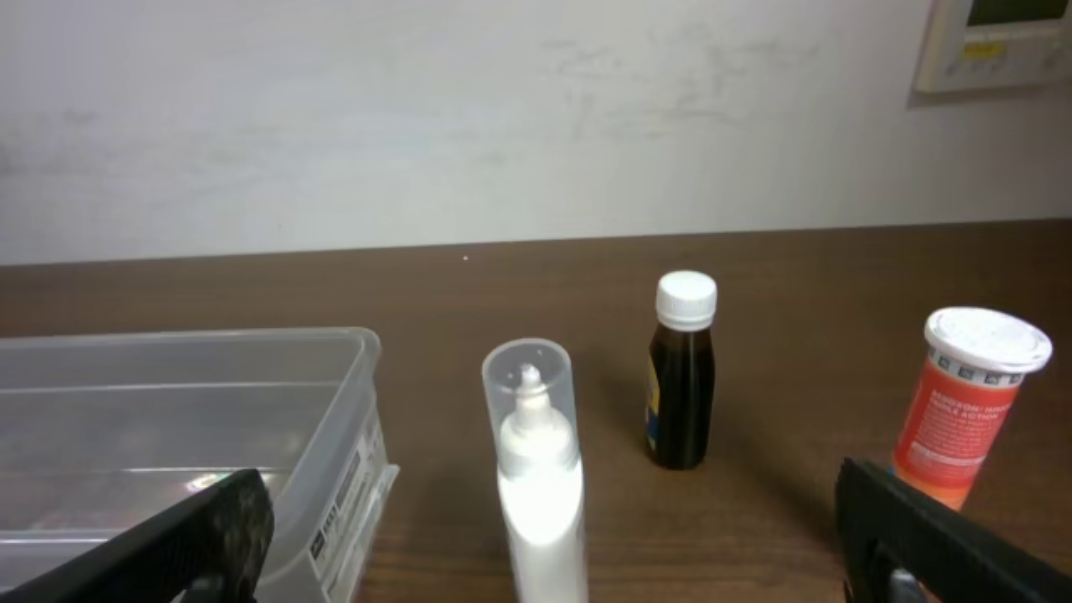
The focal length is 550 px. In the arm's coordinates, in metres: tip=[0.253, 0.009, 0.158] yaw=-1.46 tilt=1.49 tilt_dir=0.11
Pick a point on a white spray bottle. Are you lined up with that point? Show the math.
White spray bottle: at (556, 572)
Spot straight below the gripper: below the image
Gap right in the image: about 0.001 m
Gap up in the image: about 0.058 m
Image right, in the arm's axes = (cos(yaw), sin(yaw)) = (cos(-1.46), sin(-1.46)) = (0.111, -0.994)
Image up, in the arm's axes = (-sin(yaw), cos(yaw)) = (0.994, 0.111)
Move = gap right * image right + gap up * image up = 0.001 * (0.111, -0.994) + 0.058 * (0.994, 0.111) = (0.058, 0.005) m
Goal = tip + move = (0.253, 0.009) + (0.058, 0.005) = (0.311, 0.014) m
Distance to move = sqrt(0.058^2 + 0.005^2) = 0.058 m
Lined up (within 0.02 m)? 0.058 >= 0.02, so no
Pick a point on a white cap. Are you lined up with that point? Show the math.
White cap: at (687, 295)
Spot straight below the gripper: below the image
Gap right in the image: about 0.074 m
Gap up in the image: about 0.175 m
Image right, in the arm's axes = (cos(yaw), sin(yaw)) = (cos(-1.46), sin(-1.46)) = (0.111, -0.994)
Image up, in the arm's axes = (-sin(yaw), cos(yaw)) = (0.994, 0.111)
Move = gap right * image right + gap up * image up = 0.074 * (0.111, -0.994) + 0.175 * (0.994, 0.111) = (0.182, -0.054) m
Goal = tip + move = (0.253, 0.009) + (0.182, -0.054) = (0.435, -0.045) m
Distance to move = sqrt(0.182^2 + (-0.054)^2) = 0.190 m
Lined up (within 0.02 m)? 0.190 >= 0.02, so no
